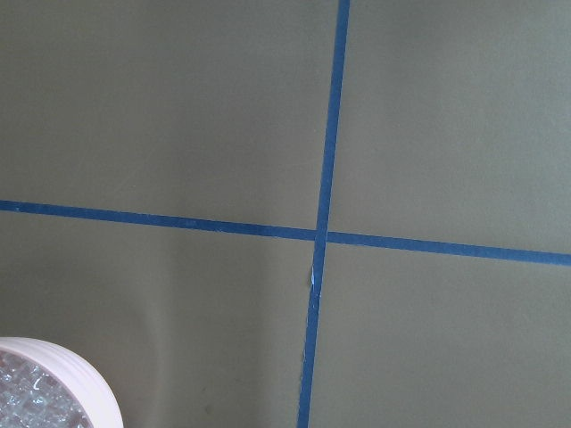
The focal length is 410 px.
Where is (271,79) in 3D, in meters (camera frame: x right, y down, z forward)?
(-0.014, -0.122, 0.379)

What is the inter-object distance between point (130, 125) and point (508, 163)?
13.66 inches

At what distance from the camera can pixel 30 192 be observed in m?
0.393

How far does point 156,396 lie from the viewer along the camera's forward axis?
0.385m

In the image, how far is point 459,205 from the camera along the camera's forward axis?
369 millimetres

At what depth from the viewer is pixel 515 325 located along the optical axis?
1.202ft

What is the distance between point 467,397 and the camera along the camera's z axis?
36.8 cm

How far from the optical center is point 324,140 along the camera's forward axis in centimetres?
37.6

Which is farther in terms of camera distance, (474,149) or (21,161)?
(21,161)

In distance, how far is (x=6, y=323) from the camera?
1.293ft

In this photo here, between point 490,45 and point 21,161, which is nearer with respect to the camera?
point 490,45

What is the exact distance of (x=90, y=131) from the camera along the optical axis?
0.390 meters

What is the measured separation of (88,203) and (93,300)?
0.301 feet

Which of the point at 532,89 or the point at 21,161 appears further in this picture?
the point at 21,161

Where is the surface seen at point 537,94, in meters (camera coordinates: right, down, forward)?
(0.223, -0.105, 0.365)

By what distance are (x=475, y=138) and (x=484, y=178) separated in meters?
0.037

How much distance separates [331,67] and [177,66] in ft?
0.470

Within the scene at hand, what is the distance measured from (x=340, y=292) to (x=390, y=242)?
63 millimetres

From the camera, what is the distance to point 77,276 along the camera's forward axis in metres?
0.390

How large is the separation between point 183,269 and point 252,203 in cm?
8.9

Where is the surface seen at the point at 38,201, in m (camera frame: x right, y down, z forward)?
(-0.236, -0.011, 0.392)
